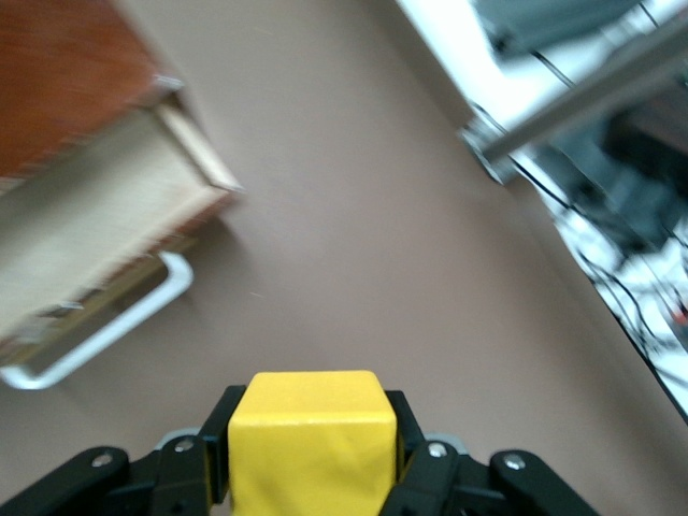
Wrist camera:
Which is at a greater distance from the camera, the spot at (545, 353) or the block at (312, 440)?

spot at (545, 353)

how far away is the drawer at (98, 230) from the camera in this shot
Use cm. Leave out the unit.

38.8

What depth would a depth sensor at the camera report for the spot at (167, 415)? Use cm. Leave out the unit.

50.8

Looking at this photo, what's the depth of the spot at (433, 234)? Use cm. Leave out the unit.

59.0

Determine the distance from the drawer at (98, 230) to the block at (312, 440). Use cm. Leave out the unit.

35.9

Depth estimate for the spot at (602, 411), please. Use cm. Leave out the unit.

62.2

